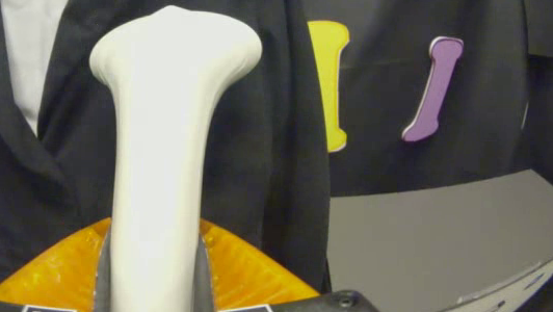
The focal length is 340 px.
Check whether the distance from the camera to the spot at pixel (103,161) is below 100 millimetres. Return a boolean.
false
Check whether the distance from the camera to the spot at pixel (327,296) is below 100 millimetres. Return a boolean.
true
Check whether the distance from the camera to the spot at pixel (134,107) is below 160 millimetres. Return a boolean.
true
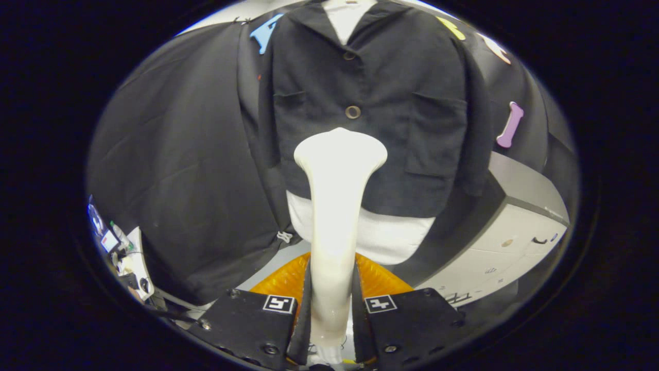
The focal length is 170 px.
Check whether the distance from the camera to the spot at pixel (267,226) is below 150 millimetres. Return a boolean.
false
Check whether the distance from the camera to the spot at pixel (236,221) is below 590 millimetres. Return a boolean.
true
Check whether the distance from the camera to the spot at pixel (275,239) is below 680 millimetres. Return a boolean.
true
